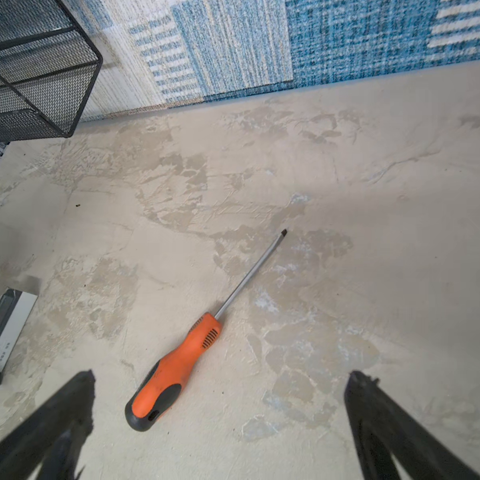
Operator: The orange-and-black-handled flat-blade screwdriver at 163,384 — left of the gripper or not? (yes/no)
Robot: yes
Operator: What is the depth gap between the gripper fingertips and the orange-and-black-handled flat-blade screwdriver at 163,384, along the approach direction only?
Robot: 80 mm
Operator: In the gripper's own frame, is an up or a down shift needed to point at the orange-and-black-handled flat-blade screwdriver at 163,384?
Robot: down
